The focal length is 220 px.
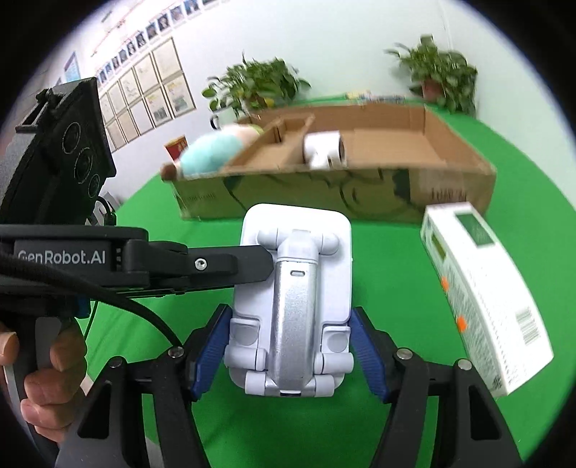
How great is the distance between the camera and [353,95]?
93.2 centimetres

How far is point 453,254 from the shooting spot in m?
0.141

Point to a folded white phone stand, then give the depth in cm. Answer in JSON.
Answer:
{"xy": [293, 305], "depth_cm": 10.0}

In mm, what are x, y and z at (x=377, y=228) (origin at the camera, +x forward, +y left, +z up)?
(230, -98, 7)

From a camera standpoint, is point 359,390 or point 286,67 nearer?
point 359,390

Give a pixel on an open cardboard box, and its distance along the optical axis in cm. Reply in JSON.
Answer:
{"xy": [359, 169], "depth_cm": 19.5}

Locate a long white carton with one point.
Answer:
[486,295]

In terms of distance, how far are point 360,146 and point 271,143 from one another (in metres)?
0.173

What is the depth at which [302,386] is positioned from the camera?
91 millimetres

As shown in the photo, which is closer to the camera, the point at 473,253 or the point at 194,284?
the point at 194,284

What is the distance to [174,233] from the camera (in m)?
0.315

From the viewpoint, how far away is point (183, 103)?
4.204 ft

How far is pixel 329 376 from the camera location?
0.321ft

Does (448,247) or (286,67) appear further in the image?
(286,67)

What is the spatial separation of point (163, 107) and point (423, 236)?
6.110 ft

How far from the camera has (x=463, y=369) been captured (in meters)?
0.051

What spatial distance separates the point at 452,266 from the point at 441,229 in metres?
0.036

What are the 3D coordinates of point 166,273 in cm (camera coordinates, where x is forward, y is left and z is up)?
(7.5, 4.7, -1.4)

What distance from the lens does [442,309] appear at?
0.145 meters

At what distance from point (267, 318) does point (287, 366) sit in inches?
1.03
